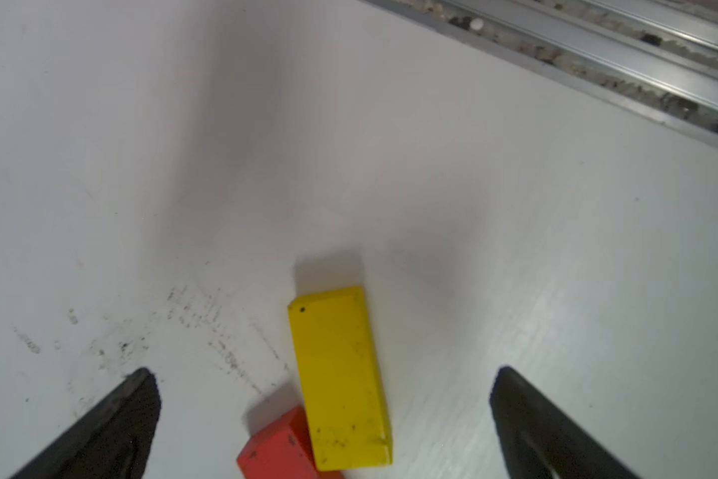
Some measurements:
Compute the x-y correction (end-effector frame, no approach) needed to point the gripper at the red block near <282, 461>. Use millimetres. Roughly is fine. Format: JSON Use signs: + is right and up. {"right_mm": -17, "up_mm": -62}
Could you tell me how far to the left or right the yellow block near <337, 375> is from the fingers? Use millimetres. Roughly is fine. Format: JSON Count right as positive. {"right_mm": 4}
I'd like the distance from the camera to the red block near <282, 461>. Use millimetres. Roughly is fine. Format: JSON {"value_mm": 135}
